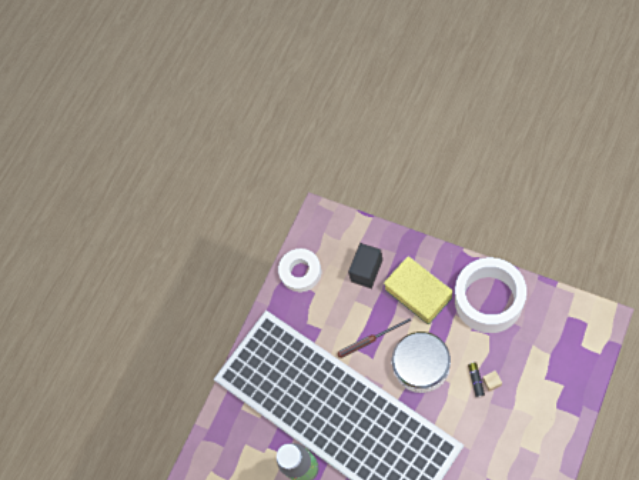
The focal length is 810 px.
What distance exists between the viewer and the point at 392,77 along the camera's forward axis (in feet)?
7.53

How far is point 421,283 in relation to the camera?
120.3 cm

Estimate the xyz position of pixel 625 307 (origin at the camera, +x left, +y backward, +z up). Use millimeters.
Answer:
(-453, -1182, -100)

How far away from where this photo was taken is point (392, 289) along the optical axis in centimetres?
120.6

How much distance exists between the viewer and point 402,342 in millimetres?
1172

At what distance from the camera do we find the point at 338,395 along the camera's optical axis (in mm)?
1173

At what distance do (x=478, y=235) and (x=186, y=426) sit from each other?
87.8 cm

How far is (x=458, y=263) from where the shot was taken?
4.083 ft

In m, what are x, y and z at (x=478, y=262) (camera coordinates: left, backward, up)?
(-0.235, -1.190, -0.033)

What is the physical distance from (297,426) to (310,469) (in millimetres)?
89

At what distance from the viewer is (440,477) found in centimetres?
111.1

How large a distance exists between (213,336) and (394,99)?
82.0 cm

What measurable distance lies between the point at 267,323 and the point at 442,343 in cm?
26.7

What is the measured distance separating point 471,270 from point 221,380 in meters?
0.41

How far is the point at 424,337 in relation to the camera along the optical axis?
1170mm

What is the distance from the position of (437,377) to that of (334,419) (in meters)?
0.16

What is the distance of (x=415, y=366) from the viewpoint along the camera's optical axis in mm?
1156

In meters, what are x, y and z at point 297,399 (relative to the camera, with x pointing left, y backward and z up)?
(0.032, -1.180, -0.233)
